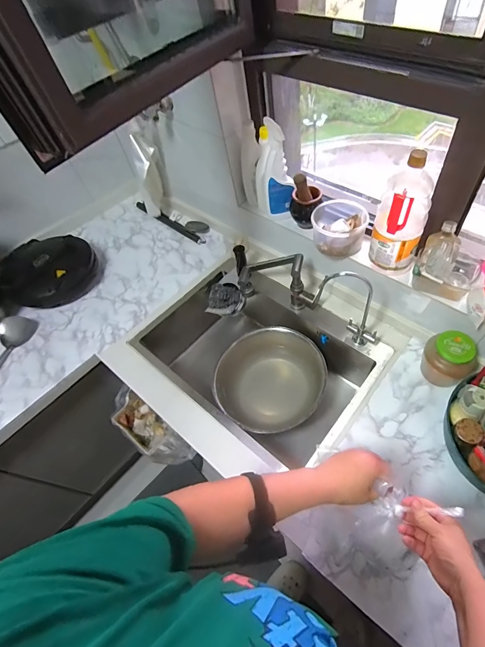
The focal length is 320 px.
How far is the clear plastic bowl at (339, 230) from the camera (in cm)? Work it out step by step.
Edge pixels: (339, 199), (339, 259)
Real span ~ 16.5 cm
Apparent span = 259 - 199 = 60 px
Distance = focal length * real span / apparent span = 320 * 16.5 / 60 = 88.0 cm
